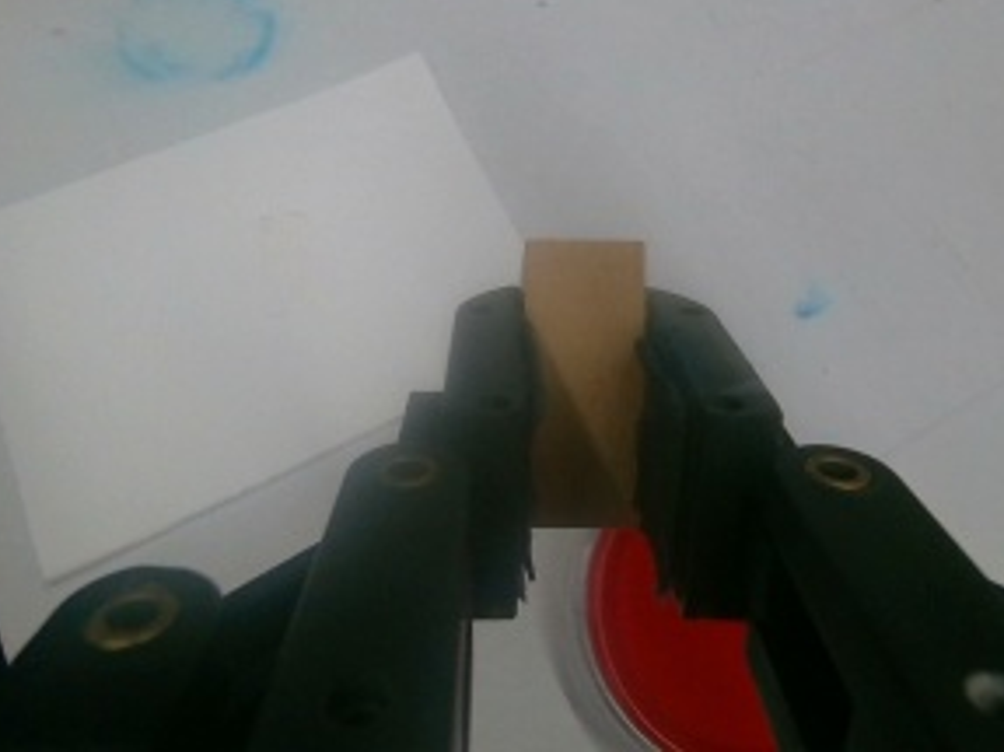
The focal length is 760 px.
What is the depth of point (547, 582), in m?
0.19
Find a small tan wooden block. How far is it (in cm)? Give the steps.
Position in the image: (582, 323)
Edges: (584, 243), (584, 526)
Apparent span = 526 - 243 = 283 px
True span ≈ 3.6 cm
Depth = focal length * true span / apparent span = 760 * 3.6 / 283 = 9.7 cm
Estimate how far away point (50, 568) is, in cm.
18.3
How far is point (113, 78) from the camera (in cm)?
23.2
